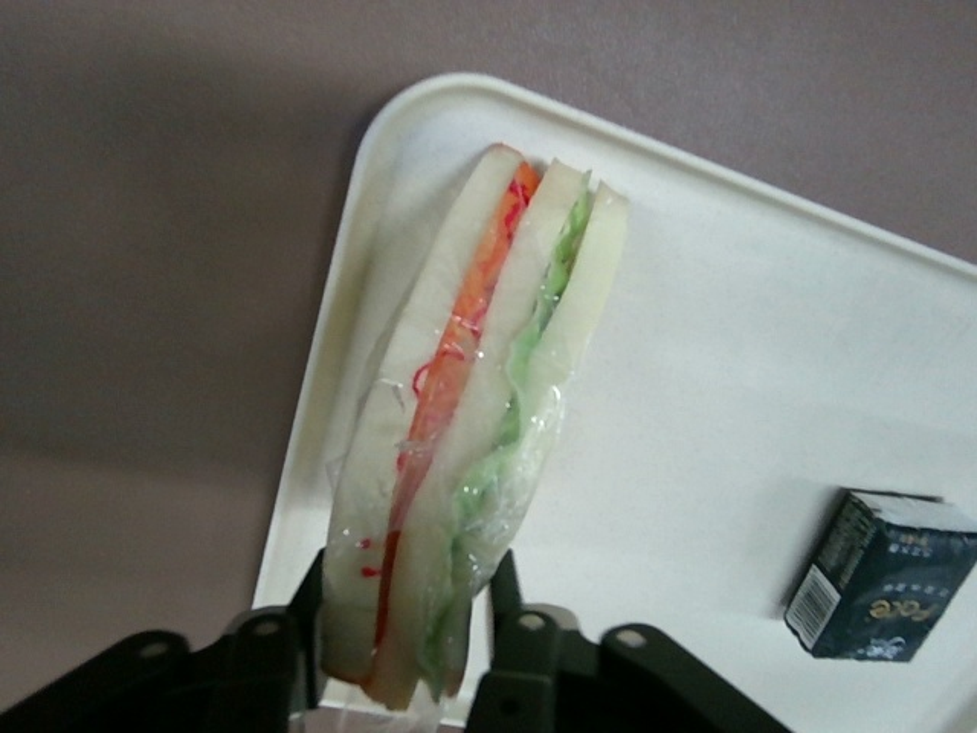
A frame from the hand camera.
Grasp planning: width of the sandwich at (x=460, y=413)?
My estimate is 4.2 cm.
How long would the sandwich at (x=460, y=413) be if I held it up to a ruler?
It's about 13.5 cm long.
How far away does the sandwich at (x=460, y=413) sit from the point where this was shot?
The depth is 12.9 cm.
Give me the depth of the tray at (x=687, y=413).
Depth: 23.2 cm.
